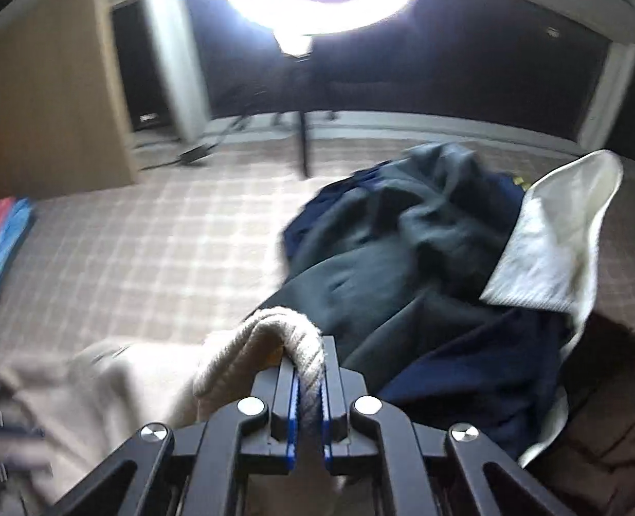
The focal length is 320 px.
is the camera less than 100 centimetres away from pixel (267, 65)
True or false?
true
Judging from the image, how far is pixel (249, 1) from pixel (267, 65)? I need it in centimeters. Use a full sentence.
The segment joining pixel (249, 1) and pixel (267, 65) has a length of 19.1 centimetres.
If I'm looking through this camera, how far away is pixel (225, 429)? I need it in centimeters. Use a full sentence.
The estimated depth of pixel (225, 429) from the camera is 6.4 centimetres.
